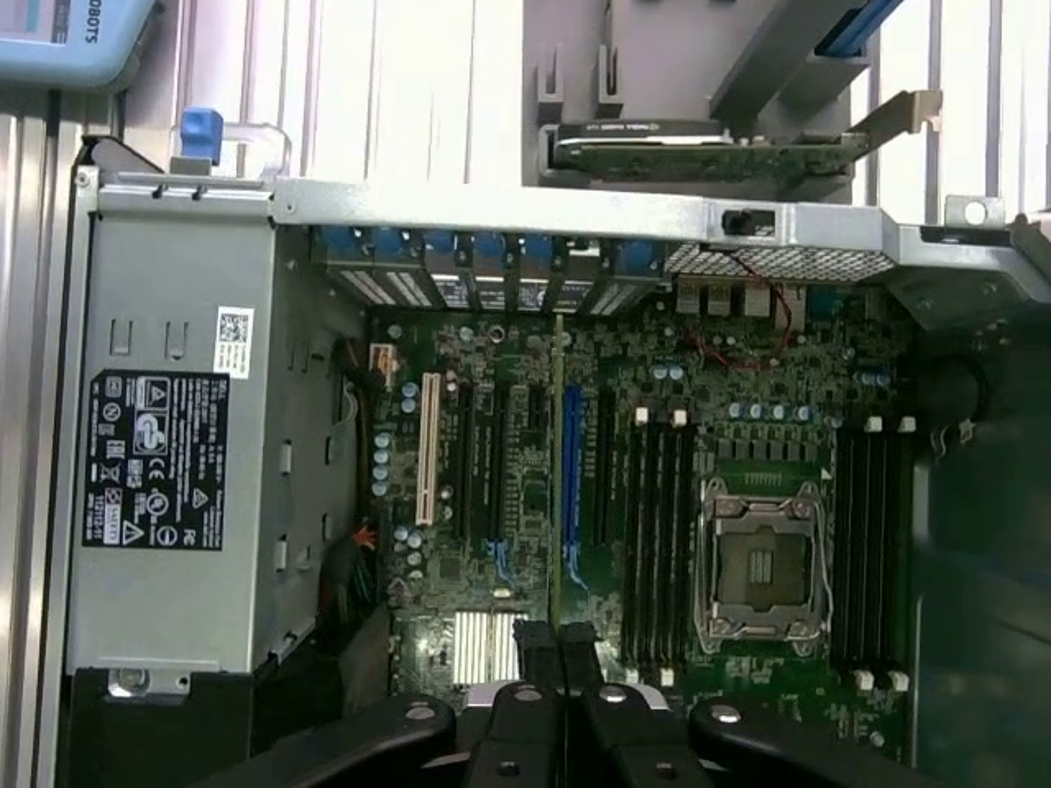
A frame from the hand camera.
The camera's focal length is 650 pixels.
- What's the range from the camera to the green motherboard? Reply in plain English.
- It's roughly 38.0cm from the lens.
